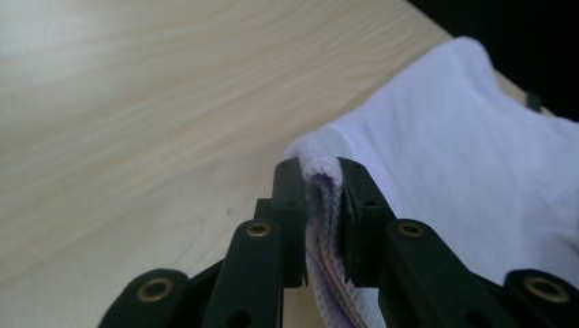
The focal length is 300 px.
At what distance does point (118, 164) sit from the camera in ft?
0.480

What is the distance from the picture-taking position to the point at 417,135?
0.233 meters

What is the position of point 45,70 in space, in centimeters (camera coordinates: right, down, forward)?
(-13.2, -5.1, 16.0)

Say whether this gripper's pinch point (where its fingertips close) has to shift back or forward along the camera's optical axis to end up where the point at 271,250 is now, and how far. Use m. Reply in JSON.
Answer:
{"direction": "back", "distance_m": 0.049}

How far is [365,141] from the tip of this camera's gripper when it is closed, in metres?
0.104

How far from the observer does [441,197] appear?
8.20 inches

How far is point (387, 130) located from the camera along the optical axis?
22.3 cm

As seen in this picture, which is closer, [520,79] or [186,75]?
[186,75]

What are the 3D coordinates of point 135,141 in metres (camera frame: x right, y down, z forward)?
(-0.081, -0.012, 0.156)

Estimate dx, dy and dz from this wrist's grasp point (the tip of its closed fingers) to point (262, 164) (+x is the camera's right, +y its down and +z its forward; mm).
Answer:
(-26, -6, 65)

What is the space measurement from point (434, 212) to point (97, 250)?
7.65 inches

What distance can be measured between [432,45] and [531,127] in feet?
0.488

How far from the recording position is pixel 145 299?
0.054 metres

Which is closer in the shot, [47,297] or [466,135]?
[47,297]

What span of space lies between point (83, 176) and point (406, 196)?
0.185 m

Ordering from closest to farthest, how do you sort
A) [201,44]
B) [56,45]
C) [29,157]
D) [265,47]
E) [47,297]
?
[47,297]
[29,157]
[56,45]
[201,44]
[265,47]

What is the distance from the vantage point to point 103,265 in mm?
122

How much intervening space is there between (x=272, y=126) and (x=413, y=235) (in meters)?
0.141

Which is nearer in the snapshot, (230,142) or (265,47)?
(230,142)

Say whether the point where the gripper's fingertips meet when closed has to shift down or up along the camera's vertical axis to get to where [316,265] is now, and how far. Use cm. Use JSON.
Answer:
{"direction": "down", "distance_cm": 2.9}

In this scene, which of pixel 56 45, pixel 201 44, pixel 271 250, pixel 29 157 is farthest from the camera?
pixel 201 44

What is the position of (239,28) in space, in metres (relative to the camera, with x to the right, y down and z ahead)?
(-0.040, -0.112, 0.244)

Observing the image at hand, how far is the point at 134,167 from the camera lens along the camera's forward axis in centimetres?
14.9

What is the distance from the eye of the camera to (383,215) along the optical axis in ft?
0.248

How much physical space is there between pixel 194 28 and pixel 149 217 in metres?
0.154

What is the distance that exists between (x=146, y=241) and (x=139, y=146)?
52mm

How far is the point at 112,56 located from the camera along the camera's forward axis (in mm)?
181
